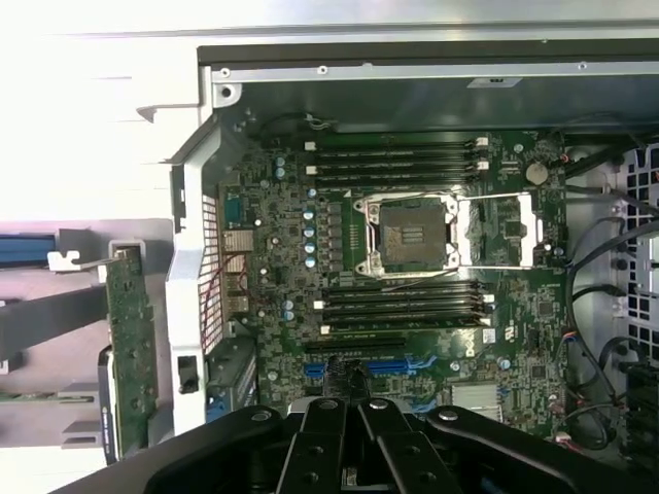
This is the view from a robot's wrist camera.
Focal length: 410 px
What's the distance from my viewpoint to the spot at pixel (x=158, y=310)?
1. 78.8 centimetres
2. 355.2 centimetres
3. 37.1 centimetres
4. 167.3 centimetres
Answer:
3
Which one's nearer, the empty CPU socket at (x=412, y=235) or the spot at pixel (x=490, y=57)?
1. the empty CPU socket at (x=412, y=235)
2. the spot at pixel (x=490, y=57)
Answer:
2
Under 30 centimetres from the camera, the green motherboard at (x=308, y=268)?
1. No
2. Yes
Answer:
1
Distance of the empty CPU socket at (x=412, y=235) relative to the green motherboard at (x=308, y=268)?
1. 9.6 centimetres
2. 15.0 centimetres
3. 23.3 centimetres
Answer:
1
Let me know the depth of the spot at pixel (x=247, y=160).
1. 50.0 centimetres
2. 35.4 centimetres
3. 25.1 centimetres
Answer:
2
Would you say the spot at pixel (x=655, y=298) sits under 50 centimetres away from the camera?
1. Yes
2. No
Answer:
1
